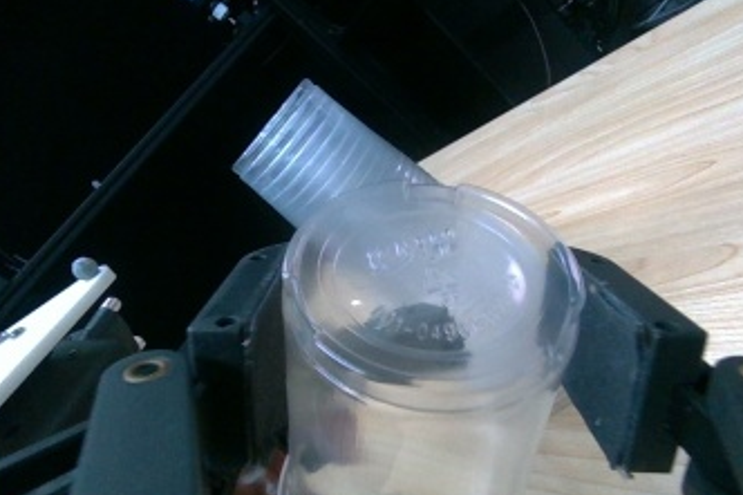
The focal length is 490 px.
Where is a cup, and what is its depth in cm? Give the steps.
Location: (435, 290)
Endpoints: (288, 353), (567, 359)
Span in the image = √((567 − 288)² + (359 − 353)²) = 279 px
True span ≈ 4.8 cm
Depth = focal length × true span / span in the image = 490 × 4.8 / 279 = 8.4 cm
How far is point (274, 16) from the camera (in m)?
1.297
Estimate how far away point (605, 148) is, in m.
0.340
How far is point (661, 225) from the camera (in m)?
0.256
